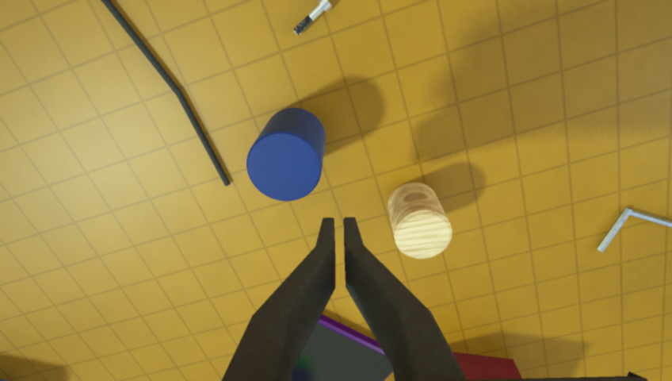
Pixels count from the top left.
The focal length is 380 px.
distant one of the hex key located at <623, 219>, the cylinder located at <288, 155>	the hex key
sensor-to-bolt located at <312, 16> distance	0.165m
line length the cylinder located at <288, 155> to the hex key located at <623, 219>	0.185m
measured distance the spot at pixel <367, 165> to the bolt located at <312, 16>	0.076m
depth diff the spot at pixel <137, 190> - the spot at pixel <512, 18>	0.039m
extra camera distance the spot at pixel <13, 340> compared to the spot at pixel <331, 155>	0.060m
